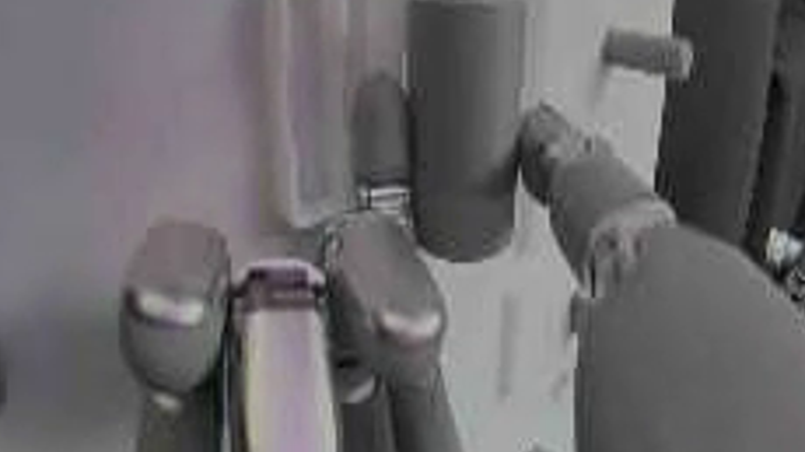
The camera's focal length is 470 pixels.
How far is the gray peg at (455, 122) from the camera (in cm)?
12.2
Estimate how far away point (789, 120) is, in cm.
86.1
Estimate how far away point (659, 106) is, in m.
0.307
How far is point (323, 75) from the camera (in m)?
0.126
